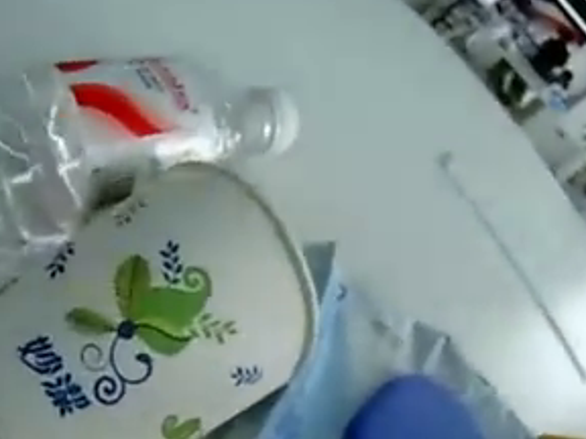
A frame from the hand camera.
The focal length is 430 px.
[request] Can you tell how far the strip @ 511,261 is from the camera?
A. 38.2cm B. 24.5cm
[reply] A. 38.2cm
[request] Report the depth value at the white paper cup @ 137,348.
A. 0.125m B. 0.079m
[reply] B. 0.079m
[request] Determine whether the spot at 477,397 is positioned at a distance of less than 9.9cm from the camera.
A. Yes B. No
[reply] B. No
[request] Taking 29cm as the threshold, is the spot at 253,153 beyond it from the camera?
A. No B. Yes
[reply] A. No
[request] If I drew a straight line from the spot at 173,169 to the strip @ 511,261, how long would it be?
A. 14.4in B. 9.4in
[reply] A. 14.4in
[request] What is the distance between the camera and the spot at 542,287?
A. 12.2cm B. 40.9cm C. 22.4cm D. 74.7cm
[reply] B. 40.9cm
